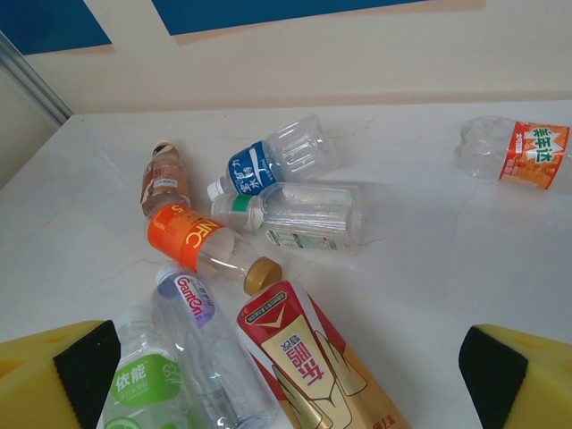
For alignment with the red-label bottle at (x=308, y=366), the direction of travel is right.
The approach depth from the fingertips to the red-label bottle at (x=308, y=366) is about 9.9 cm.
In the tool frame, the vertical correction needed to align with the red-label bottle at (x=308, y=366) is 12.9 cm down.
